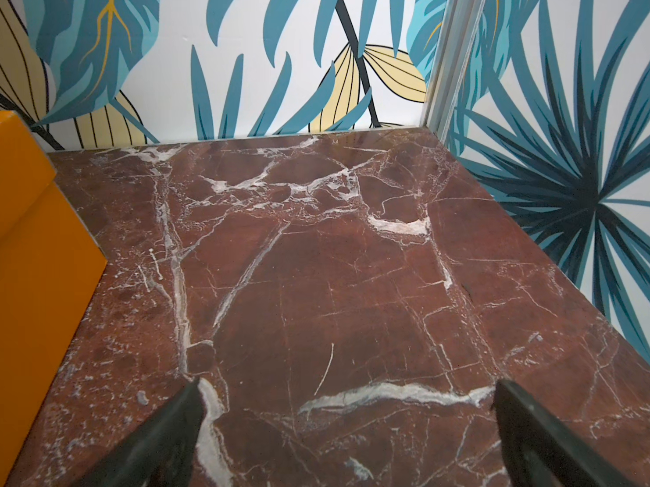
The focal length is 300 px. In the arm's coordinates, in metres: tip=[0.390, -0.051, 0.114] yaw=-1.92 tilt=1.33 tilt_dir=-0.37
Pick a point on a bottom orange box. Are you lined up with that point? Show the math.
Bottom orange box: at (5, 326)
Where the gripper would land, going straight down: (336, 478)
Offset right in the image ≈ -0.177 m
Offset up in the image ≈ 0.044 m
Image right, in the arm's axes = (cos(yaw), sin(yaw)) = (cos(-1.92), sin(-1.92)) = (-0.342, -0.940)
Image up, in the arm's axes = (-sin(yaw), cos(yaw)) = (0.940, -0.342)
Move = offset right · image right + offset up · image up = -0.177 · (-0.342, -0.940) + 0.044 · (0.940, -0.342) = (0.102, 0.151) m
Target = tip + move = (0.390, -0.051) + (0.102, 0.151) = (0.492, 0.100) m
Distance to move = √(0.102² + 0.151²) = 0.182 m
Lined up (within 0.02 m)? 0.182 ≥ 0.02, so no
